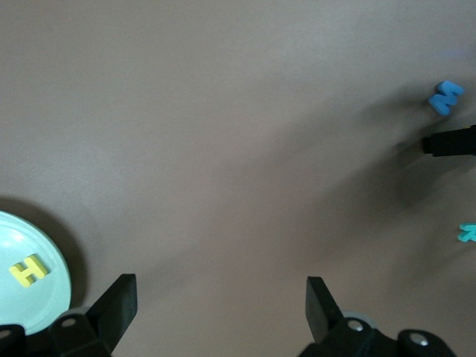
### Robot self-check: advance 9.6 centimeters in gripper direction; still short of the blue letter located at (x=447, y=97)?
Yes.

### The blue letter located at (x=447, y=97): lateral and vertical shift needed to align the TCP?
27.6 centimeters to the right; 15.2 centimeters up.

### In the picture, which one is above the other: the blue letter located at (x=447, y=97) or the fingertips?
The blue letter located at (x=447, y=97).

